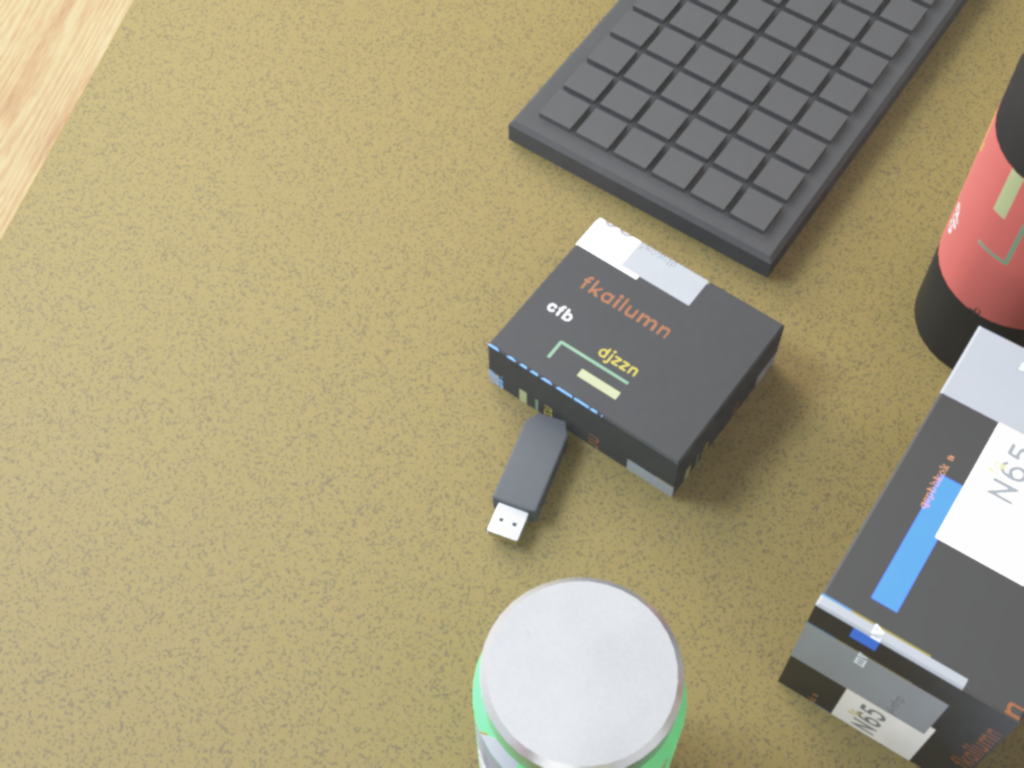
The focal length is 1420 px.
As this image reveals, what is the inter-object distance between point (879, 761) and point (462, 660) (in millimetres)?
149

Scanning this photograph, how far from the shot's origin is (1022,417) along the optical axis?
0.471 metres

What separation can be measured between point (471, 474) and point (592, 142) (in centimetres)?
15.8

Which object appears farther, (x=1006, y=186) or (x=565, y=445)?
(x=565, y=445)

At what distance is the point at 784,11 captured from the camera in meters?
0.646

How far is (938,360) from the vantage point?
571 millimetres

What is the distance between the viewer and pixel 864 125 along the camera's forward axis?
613 mm

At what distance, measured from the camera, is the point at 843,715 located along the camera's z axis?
0.493m

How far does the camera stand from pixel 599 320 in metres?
0.547

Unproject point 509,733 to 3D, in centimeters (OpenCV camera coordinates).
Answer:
(-0.1, 9.5, 38.9)

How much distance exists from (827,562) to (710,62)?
232 mm

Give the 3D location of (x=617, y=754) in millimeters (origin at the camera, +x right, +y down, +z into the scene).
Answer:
(29, 100, 386)

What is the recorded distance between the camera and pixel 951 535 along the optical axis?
17.71 inches

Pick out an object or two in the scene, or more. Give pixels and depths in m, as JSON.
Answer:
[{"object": "jar", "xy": [579, 681], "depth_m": 0.396}, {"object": "plug", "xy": [528, 476], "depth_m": 0.535}]

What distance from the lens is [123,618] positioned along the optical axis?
0.519 m

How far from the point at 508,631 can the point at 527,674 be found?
0.014m

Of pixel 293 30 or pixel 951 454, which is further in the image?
pixel 293 30

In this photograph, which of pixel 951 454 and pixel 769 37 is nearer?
pixel 951 454
